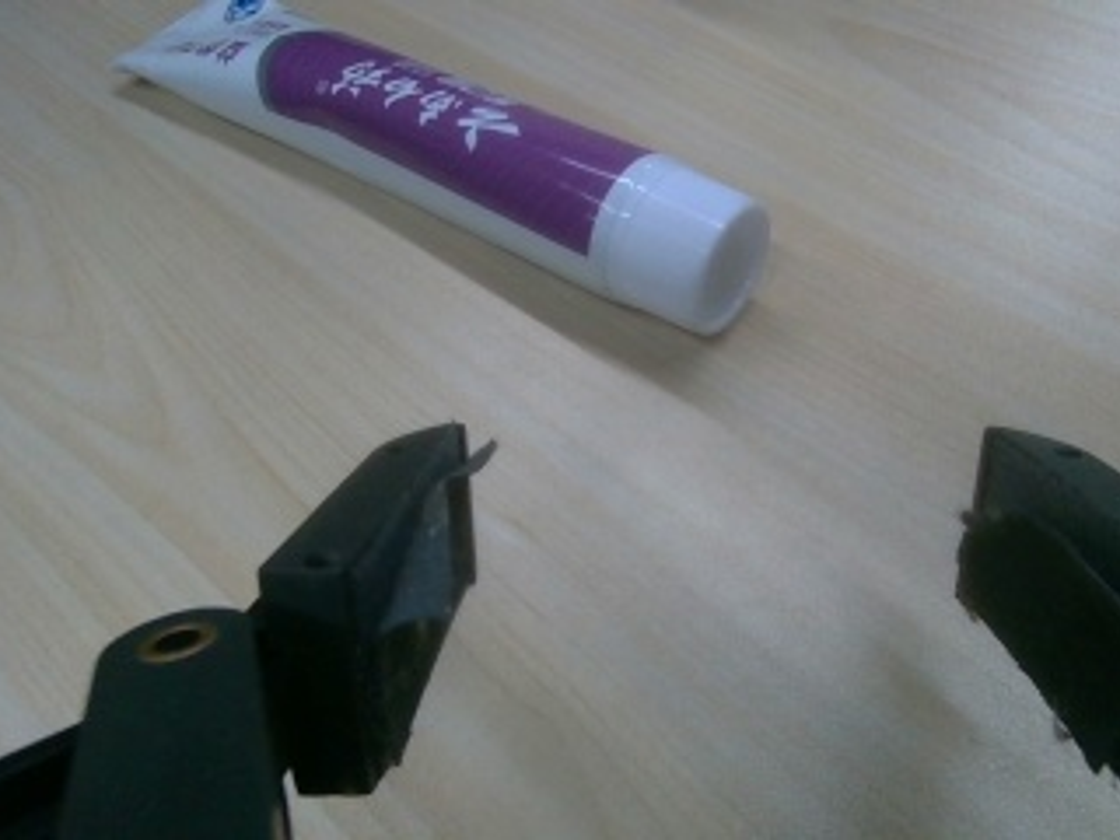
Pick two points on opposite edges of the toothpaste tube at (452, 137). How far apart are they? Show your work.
Actual size ≈ 2.8 cm
Edge pixels: (421, 205), (478, 85)
Size in the image = √((478 - 421)² + (205 - 85)²) = 133 px
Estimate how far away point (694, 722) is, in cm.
12.0
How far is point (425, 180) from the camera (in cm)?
16.2
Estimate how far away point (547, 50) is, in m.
0.213
